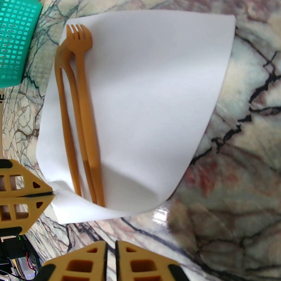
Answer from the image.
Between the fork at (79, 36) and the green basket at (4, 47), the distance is 9.1 inches.
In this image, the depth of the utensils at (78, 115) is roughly 5.8 inches.
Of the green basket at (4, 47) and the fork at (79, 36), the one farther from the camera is the green basket.
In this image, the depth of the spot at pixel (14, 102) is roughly 13.8 inches.
